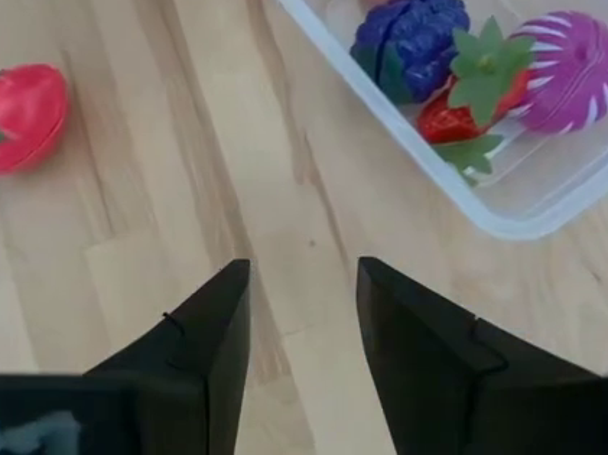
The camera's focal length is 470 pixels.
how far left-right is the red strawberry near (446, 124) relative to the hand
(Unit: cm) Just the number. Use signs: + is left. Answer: -7.7
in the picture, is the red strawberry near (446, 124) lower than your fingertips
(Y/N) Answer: N
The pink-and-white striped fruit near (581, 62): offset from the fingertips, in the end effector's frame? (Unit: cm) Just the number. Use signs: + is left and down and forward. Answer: [-12.6, -4.0, 10.8]
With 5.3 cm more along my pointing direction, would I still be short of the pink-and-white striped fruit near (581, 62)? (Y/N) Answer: Y
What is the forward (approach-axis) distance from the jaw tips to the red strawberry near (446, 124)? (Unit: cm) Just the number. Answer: 11.8
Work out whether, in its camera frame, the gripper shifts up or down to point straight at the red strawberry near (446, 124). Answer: up
